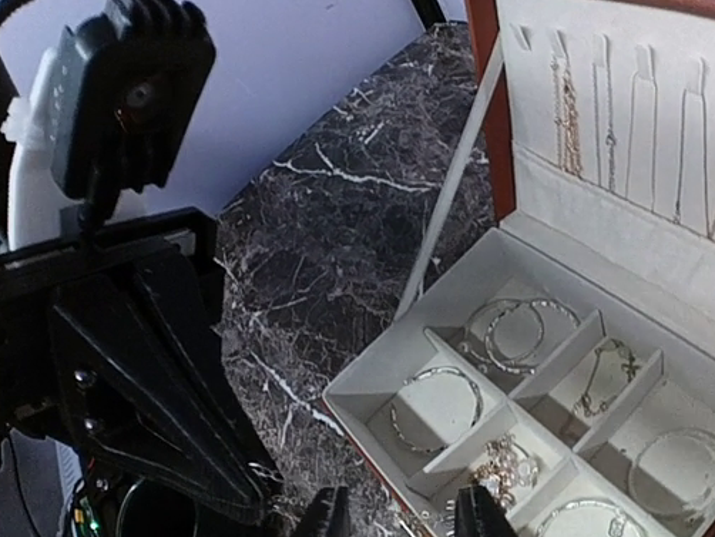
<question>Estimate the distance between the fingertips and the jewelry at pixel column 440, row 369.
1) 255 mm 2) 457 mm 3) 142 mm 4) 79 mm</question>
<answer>1</answer>
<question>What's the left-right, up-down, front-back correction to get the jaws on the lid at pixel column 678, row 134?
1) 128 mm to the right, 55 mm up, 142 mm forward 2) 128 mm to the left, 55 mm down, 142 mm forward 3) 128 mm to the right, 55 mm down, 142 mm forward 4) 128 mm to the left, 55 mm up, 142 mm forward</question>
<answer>1</answer>
